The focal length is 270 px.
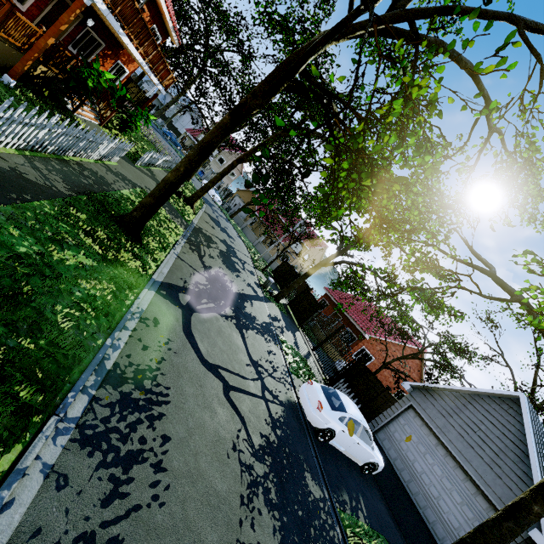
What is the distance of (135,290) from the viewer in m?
6.61

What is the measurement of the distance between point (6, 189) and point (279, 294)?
17729 mm

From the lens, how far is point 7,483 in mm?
2529

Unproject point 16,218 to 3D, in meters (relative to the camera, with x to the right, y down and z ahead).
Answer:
(-4.56, -0.95, 4.85)

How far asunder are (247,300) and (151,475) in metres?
11.2

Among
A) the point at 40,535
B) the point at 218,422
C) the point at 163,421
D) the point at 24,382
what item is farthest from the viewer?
the point at 218,422

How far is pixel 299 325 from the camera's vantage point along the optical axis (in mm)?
21656

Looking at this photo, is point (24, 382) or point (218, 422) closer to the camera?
point (24, 382)

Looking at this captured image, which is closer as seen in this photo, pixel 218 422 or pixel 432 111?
pixel 432 111

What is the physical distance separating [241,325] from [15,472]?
859cm

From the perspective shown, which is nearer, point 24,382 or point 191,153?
point 24,382

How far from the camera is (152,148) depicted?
23328 millimetres

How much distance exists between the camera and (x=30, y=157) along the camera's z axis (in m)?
6.60

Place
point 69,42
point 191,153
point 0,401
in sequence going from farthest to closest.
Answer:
1. point 69,42
2. point 191,153
3. point 0,401

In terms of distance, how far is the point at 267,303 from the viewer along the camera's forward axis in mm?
18969

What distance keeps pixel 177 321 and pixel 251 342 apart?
4.18 m

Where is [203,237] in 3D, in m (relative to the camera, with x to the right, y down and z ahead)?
(-4.23, -2.13, 16.83)

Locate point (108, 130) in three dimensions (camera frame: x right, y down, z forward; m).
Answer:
(-8.84, -7.65, 14.70)

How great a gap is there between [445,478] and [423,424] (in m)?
2.20

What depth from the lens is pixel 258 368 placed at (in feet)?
31.1

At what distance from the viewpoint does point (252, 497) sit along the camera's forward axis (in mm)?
4961

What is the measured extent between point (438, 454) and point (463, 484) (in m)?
1.27

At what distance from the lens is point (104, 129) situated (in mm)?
14320
